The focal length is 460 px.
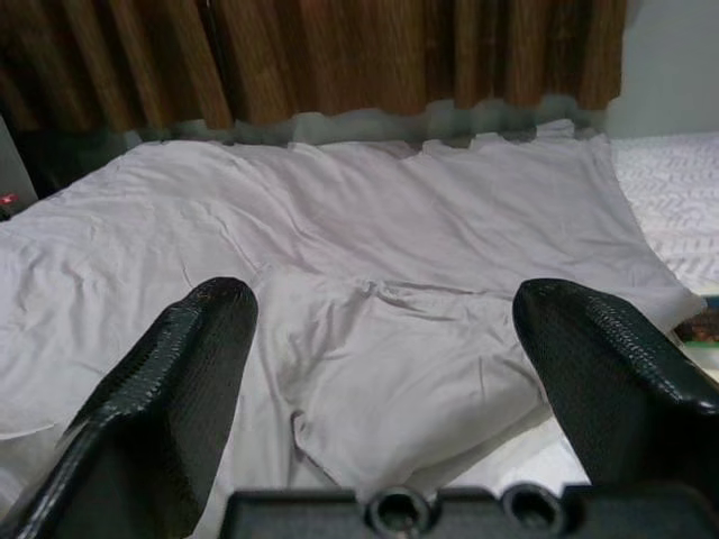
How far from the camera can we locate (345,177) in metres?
1.009

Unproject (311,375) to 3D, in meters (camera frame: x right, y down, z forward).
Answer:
(-0.049, 0.111, 0.458)

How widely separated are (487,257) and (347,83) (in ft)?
2.199

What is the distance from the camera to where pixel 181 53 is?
1120 millimetres

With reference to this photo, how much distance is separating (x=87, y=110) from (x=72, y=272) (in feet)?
2.542

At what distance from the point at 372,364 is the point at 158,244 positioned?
0.544 metres

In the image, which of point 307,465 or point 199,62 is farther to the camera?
point 199,62

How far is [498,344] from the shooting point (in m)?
0.439

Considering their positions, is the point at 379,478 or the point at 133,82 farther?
the point at 133,82

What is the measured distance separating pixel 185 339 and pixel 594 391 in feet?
0.216

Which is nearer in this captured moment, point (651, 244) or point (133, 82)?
point (651, 244)

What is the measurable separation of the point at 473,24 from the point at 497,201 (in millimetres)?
394

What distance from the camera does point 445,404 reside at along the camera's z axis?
0.396 meters

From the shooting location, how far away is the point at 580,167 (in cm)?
90.0

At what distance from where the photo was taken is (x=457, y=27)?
94.8 cm

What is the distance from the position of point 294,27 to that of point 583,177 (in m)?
0.749

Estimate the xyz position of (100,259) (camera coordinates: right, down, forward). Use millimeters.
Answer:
(-451, -9, 788)

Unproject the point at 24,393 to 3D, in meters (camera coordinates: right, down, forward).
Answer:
(-0.397, 0.152, 0.536)

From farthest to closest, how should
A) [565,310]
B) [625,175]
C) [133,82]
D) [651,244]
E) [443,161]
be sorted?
[133,82] > [443,161] > [625,175] > [651,244] > [565,310]

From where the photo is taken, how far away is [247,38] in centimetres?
107.3

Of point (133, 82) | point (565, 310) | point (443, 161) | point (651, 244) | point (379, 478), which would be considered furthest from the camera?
point (133, 82)

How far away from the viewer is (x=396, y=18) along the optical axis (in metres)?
0.928

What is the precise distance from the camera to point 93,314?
0.655 metres
